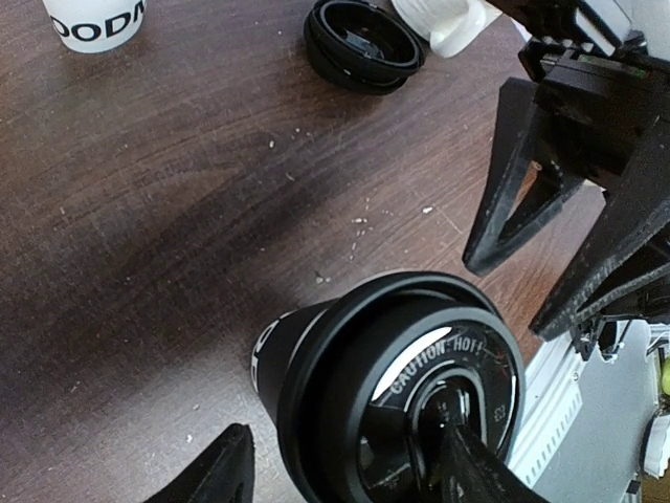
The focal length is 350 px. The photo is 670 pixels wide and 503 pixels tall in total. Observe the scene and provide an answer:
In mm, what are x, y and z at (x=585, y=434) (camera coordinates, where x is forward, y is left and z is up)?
(347, -314, -224)

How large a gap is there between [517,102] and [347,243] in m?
0.14

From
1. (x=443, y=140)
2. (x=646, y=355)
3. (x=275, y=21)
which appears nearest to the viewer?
(x=275, y=21)

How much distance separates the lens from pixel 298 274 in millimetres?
208

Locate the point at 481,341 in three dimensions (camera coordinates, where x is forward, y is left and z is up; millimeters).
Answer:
(96, -40, -23)

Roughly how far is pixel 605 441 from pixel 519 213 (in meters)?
0.49

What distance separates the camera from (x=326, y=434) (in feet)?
0.26

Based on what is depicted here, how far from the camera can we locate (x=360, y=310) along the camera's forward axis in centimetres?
9.4

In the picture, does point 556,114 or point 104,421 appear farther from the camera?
point 104,421

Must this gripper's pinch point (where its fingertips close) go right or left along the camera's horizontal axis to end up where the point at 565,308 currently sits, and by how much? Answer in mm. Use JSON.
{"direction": "right", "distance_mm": 69}

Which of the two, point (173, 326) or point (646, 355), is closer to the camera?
point (173, 326)

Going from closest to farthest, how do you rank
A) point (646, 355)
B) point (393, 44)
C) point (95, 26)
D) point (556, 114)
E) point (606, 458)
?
point (556, 114)
point (95, 26)
point (393, 44)
point (606, 458)
point (646, 355)

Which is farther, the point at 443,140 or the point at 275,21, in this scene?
the point at 443,140

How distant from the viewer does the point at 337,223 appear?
0.22m

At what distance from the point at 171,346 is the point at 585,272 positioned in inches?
7.43

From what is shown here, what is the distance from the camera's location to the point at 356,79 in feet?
0.71

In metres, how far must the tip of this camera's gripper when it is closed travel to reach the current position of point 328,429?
0.02

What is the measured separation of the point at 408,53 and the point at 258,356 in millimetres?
236

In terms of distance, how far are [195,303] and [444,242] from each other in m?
0.18

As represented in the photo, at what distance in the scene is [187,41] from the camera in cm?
19.0

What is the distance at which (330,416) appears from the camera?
0.266 ft

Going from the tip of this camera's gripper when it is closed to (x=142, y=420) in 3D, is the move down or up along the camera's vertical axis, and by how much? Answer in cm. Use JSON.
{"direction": "down", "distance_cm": 3.2}

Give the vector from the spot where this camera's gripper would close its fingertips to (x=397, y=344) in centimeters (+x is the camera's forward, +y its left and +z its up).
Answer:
(-1.0, -1.2, 3.3)

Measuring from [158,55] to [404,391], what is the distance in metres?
0.24

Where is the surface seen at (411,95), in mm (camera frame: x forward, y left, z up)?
(272, -57, 140)

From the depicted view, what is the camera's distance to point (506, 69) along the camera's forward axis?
0.36 metres

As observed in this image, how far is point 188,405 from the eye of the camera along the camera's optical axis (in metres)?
0.17
